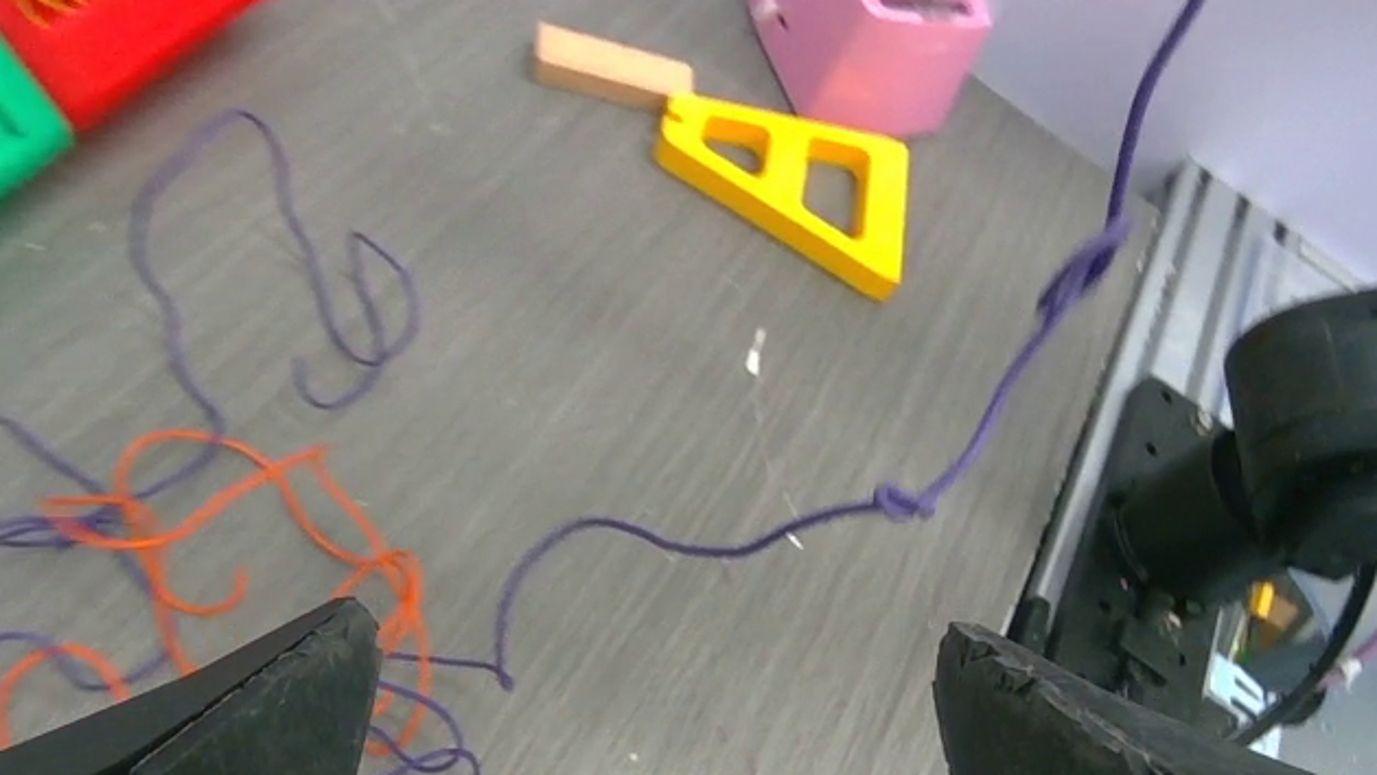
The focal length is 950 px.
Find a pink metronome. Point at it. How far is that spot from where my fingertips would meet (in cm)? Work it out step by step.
Where the fingertips would meet: at (653, 642), depth ≈ 14.9 cm
Pink metronome: at (870, 53), depth ≈ 45.8 cm
Ahead = object depth - fingertip depth = 45.8 - 14.9 = 30.9 cm
Right of the fingertips ≈ 9.9 cm
Down from the fingertips ≈ -24.8 cm
Total distance = √(ahead² + right² + down²) = √(30.9² + 9.9² + (-24.8)²) = 40.8 cm
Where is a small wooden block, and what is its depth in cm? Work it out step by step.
Location: (587, 64)
Opposite edges: (534, 50), (690, 93)
Size in the image = √((690 - 534)² + (93 - 50)²) = 162 px
True size ≈ 7.5 cm
Distance from the camera = focal length · true size / size in the image = 950 · 7.5 / 162 = 44.0 cm
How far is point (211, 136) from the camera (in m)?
0.371
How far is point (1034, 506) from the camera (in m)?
0.428
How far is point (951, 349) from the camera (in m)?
0.455
